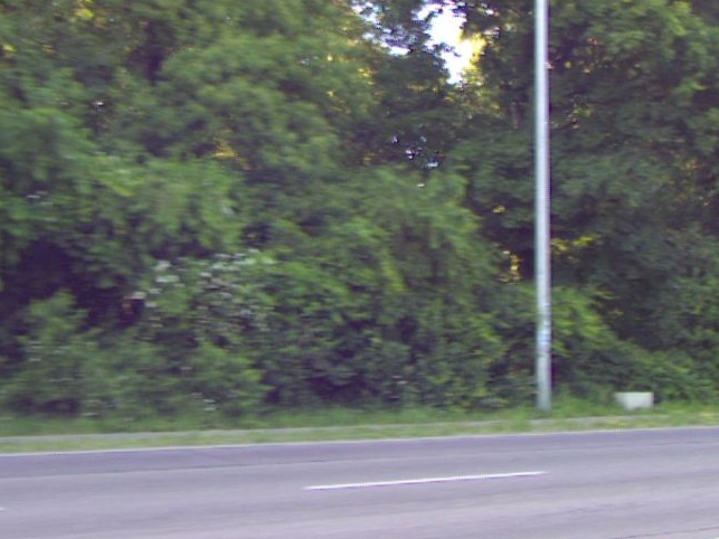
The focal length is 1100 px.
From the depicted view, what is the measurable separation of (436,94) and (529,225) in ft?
14.3

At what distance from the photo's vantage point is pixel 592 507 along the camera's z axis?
9.14 metres

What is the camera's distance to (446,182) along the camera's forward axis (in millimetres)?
23926

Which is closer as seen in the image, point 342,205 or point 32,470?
point 32,470

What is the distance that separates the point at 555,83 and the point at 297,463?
16888 millimetres

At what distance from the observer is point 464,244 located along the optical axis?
22.1 metres

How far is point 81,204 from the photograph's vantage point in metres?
16.8

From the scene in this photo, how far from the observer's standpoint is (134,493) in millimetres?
9046

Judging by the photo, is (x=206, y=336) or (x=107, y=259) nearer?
(x=107, y=259)

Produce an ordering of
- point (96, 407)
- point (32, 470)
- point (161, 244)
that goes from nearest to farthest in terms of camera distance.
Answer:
1. point (32, 470)
2. point (96, 407)
3. point (161, 244)

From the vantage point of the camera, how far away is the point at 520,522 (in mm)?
8403

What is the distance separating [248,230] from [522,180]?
7.50 meters

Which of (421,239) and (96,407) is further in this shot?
(421,239)

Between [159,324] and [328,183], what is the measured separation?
4610 mm

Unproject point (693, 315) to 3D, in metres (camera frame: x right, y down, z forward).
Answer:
(7.31, 1.04, 25.98)

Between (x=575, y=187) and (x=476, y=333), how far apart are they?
4.90 metres

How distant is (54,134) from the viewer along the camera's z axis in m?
16.6

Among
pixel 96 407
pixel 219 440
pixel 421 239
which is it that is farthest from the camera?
pixel 421 239

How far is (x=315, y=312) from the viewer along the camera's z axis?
2023cm

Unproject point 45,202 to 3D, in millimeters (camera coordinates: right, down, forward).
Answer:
(-4914, -1013, 16779)

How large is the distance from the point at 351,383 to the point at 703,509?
12.1m

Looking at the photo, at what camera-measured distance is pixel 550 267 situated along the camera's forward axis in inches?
1048

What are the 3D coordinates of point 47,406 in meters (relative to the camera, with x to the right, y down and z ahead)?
(-5.07, 2.14, 17.35)
